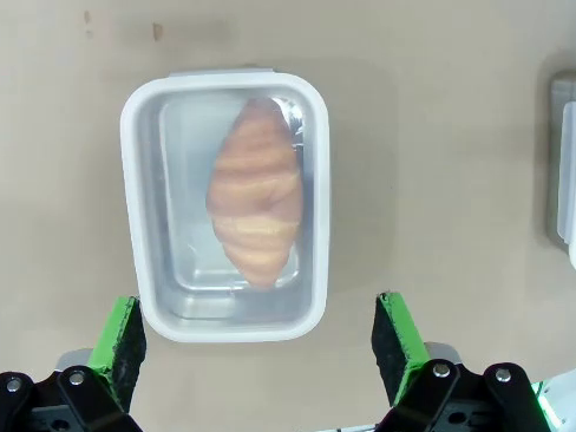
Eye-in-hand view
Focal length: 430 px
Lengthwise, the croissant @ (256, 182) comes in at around 0.139 meters.
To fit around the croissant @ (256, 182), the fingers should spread 0.066 meters.
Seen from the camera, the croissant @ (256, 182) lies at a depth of 0.291 meters.
